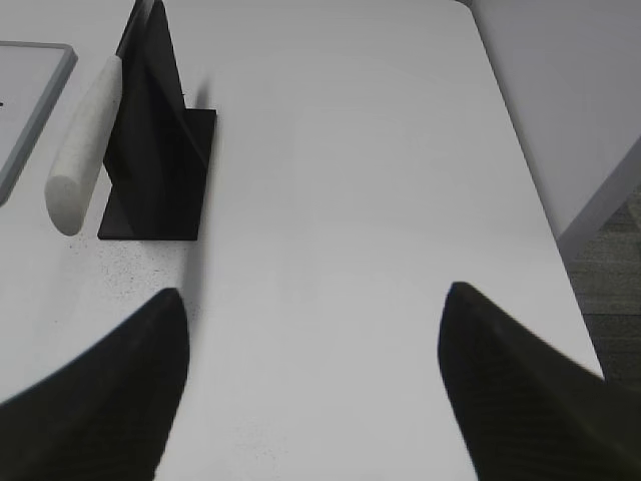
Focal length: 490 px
**Question:** What distance is point (380, 378) from the camera at, in cm? Return JSON.
**Answer:** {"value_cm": 35.0}

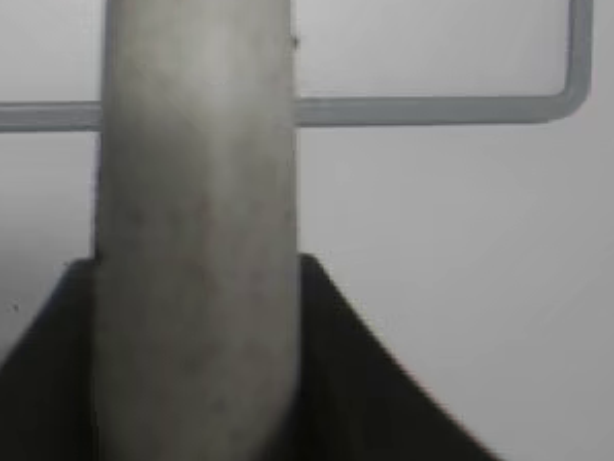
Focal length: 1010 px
**Question:** What distance is point (421, 73) from the camera at, in cm? Return JSON.
**Answer:** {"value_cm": 31.6}

